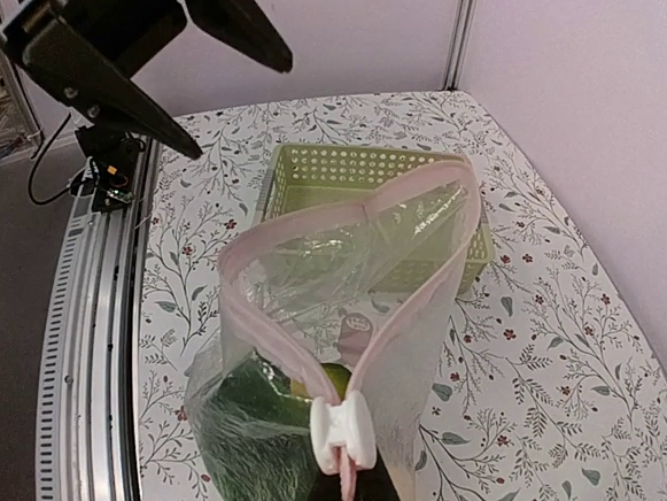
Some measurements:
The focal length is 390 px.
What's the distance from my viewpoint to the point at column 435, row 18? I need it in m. 0.779
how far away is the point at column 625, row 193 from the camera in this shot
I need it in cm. 48.5
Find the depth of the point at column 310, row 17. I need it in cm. 72.3
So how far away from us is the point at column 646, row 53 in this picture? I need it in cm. 37.7
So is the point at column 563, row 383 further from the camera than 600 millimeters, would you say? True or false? false
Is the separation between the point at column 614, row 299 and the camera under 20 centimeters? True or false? false
